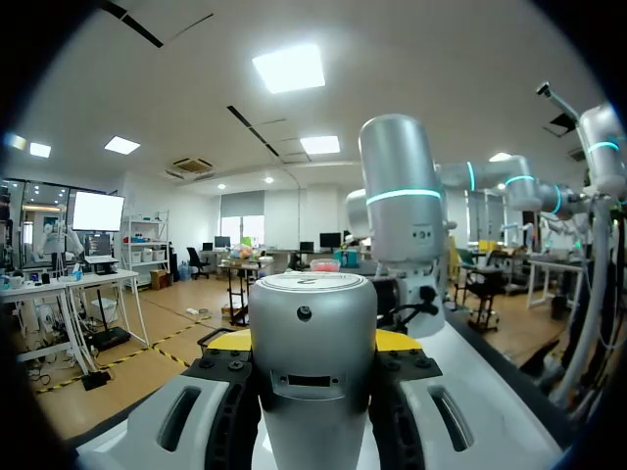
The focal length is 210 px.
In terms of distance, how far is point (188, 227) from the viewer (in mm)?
4698

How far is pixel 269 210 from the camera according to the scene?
16.875 feet

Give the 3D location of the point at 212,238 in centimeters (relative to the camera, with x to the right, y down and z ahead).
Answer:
(-308.0, -11.4, 546.5)

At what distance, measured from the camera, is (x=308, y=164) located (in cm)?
395.0

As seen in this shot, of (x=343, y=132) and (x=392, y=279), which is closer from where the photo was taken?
(x=392, y=279)

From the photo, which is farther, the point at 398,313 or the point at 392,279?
the point at 392,279

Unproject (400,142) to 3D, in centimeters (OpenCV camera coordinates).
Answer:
(9.6, -11.7, 21.0)

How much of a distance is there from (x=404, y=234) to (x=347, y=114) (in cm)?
270.0

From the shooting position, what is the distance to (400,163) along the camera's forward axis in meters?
0.21

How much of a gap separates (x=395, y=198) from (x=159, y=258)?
4975 millimetres

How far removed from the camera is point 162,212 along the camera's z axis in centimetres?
384.1

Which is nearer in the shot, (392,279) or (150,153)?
(392,279)

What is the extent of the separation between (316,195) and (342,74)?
11.523 ft

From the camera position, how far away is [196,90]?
1.47m

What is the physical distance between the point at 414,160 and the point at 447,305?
221.8 cm

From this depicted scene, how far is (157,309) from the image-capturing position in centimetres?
225.2

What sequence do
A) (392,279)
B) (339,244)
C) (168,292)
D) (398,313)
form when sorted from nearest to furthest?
(398,313)
(392,279)
(168,292)
(339,244)

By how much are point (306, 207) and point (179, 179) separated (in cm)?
331.5

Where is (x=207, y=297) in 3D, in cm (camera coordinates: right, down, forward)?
(-197.2, 97.4, 321.7)

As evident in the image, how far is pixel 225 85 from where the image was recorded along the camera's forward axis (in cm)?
153.1

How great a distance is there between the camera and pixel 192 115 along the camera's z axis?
1.89 meters

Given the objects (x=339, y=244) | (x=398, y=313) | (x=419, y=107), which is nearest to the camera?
(x=398, y=313)

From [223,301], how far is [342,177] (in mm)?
3673
